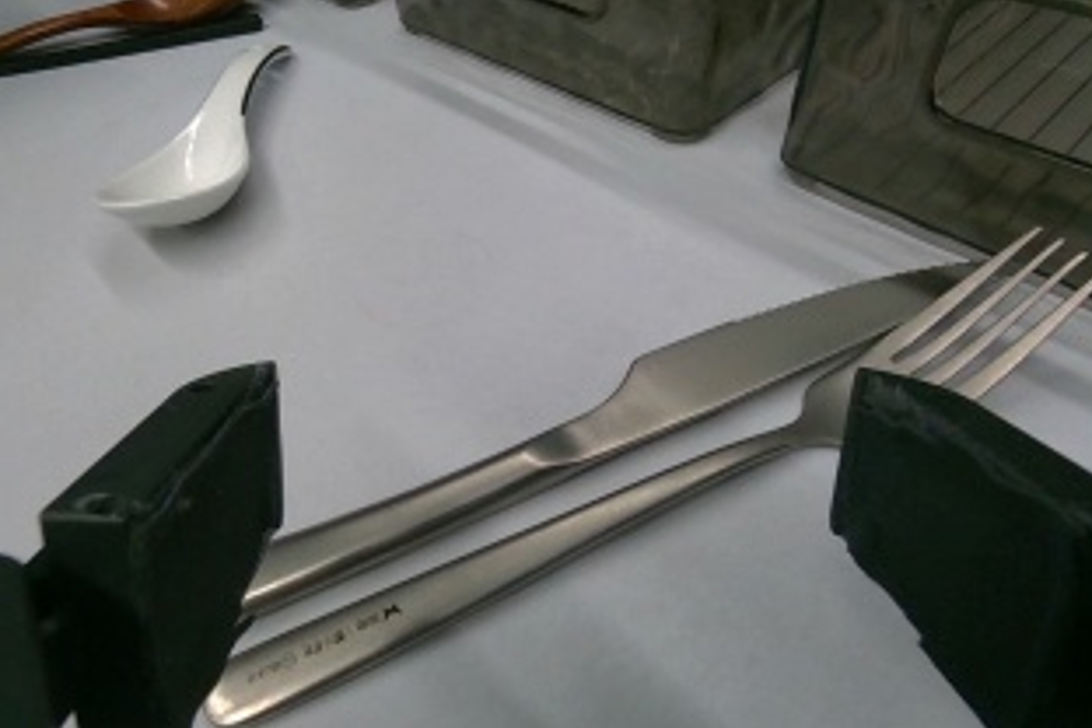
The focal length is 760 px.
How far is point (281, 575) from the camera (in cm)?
15.0
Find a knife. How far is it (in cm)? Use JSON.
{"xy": [712, 369], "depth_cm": 17.1}
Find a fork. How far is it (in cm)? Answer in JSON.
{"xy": [278, 673], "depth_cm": 13.7}
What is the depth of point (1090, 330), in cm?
17.1
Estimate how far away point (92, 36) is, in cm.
34.5
